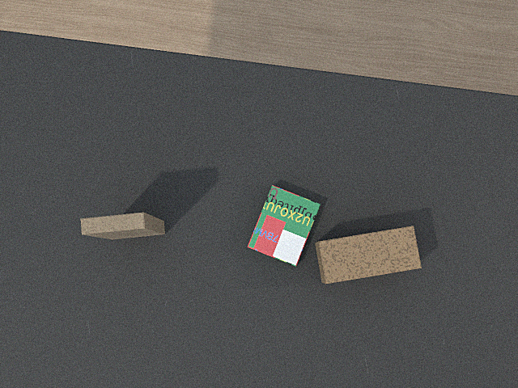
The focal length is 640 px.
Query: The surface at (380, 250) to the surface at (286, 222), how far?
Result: 91mm.
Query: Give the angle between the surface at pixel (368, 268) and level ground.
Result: 0 degrees.
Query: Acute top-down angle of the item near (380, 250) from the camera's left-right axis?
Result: 9 degrees.
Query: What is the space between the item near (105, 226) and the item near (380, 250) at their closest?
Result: 145mm.
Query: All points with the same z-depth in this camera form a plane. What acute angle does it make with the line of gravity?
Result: 84 degrees.
